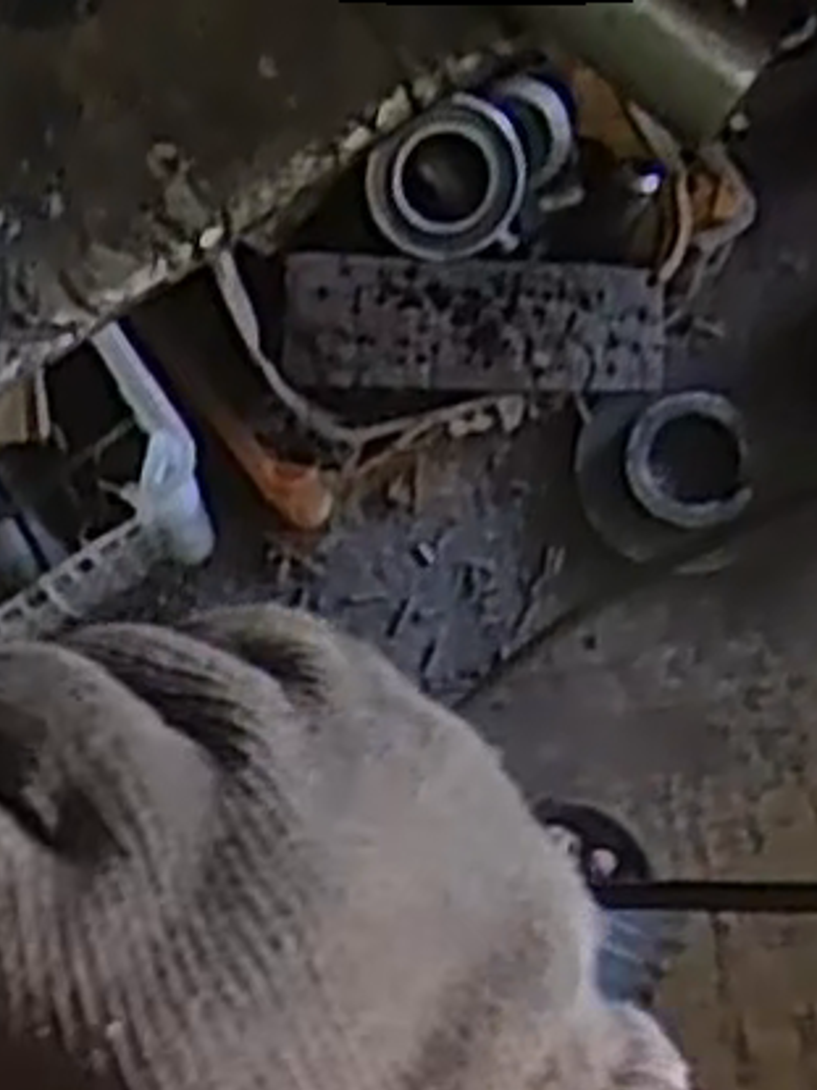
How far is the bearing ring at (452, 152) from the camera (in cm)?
103.6
